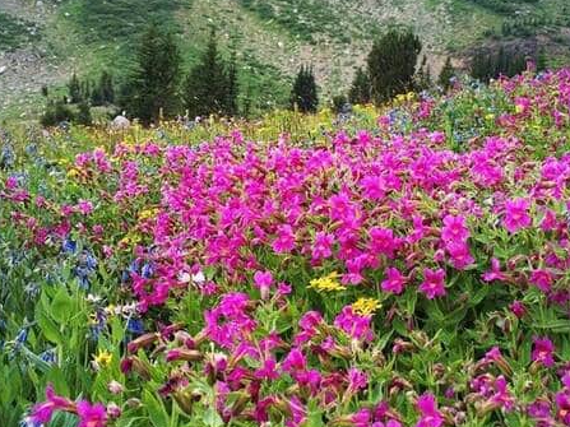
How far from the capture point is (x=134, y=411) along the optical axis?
3020 mm

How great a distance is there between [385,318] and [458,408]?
128 centimetres

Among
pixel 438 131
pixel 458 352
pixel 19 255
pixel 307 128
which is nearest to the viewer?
pixel 458 352

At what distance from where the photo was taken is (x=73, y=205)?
20.0 ft

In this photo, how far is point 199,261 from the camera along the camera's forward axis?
4.53 m

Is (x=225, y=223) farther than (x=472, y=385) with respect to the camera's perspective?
Yes

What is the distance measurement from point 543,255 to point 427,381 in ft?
3.04

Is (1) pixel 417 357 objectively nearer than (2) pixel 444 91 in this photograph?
Yes

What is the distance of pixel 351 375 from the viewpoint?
8.89 ft

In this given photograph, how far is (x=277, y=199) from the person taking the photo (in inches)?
195

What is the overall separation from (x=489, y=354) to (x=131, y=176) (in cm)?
436

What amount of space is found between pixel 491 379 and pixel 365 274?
163cm

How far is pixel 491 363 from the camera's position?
128 inches

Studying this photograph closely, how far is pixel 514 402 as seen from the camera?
8.36ft

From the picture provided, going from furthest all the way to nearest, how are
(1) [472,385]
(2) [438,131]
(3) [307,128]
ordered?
(3) [307,128], (2) [438,131], (1) [472,385]

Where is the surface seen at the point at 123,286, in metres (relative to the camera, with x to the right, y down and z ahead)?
(-0.93, 0.41, 4.50)

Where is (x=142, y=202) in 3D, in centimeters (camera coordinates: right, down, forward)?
(-115, -10, 629)

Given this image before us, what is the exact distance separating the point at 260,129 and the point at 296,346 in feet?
30.3

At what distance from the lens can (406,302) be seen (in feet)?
12.9

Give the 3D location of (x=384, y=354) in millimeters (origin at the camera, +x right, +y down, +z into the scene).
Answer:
(496, 699, 3886)

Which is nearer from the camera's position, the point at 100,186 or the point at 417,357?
the point at 417,357

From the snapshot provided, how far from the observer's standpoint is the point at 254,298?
13.5ft

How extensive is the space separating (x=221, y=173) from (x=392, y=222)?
1.88 meters
